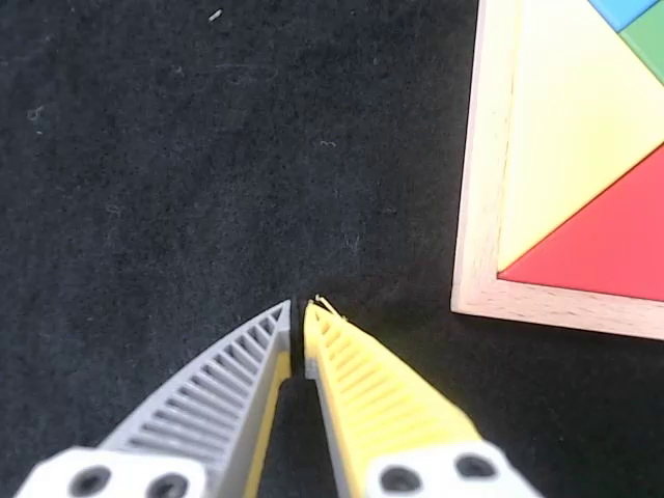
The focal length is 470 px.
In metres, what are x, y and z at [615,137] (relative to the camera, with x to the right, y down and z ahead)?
(0.084, -0.030, 0.135)

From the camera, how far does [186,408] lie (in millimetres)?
90

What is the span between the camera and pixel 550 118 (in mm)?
135

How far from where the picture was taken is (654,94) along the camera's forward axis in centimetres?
13.5

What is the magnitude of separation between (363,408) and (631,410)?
87 millimetres

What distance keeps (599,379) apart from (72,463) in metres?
0.13

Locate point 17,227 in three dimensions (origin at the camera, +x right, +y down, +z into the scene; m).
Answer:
(-0.089, -0.005, 0.140)

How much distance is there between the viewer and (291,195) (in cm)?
13.8

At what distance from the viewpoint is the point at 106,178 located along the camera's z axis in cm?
14.0

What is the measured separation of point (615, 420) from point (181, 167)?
14.2 centimetres

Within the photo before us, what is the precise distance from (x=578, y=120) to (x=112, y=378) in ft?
0.50

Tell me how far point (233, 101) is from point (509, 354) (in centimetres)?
10.8

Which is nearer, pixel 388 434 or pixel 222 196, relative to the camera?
pixel 388 434

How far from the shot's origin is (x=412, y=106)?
0.14 m

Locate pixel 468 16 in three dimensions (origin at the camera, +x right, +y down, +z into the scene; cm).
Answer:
(4.4, -6.8, 14.2)

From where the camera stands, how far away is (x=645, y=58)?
13.6cm

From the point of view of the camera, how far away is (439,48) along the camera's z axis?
14.1cm

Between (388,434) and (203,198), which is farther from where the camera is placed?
(203,198)

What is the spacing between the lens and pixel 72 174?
141 mm

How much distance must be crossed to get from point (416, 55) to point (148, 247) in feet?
0.32

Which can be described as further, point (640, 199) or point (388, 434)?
point (640, 199)
